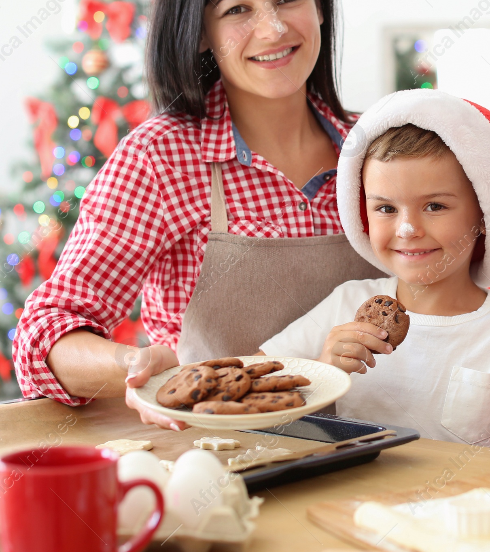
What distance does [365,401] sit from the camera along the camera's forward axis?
1.51m

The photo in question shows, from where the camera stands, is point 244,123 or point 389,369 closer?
point 389,369

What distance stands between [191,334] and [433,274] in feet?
1.72

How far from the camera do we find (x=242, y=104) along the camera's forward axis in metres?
1.81

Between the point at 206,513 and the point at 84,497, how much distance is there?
0.16 metres

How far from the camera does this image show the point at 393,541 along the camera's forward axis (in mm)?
743

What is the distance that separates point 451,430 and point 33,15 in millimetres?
3615

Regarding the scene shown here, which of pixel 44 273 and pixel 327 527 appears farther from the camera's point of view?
pixel 44 273

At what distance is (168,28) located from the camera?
5.75ft

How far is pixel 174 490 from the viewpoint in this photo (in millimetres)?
744

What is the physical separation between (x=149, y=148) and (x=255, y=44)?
0.33 m

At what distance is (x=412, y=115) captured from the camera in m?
1.41

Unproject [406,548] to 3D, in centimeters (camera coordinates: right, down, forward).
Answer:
(15, 25, 73)

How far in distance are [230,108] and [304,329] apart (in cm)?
58

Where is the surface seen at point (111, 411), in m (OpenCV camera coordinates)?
(-0.23, 0.24, 1.36)

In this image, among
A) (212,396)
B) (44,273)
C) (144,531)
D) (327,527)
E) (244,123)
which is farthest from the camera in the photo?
(44,273)

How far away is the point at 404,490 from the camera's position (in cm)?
91

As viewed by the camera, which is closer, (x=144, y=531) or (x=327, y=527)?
(x=144, y=531)

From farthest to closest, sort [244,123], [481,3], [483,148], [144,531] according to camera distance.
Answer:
[481,3], [244,123], [483,148], [144,531]

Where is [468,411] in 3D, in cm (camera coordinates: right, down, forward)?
(40, 24, 141)

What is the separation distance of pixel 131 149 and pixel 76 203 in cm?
174

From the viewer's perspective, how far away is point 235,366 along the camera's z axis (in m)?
1.14

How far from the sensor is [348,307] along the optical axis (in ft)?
5.21
